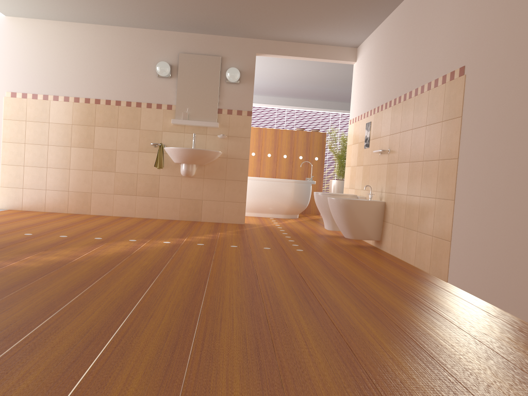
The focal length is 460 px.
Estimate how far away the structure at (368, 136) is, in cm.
494.0
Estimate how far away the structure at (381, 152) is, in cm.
434.6
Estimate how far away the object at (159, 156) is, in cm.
538.9
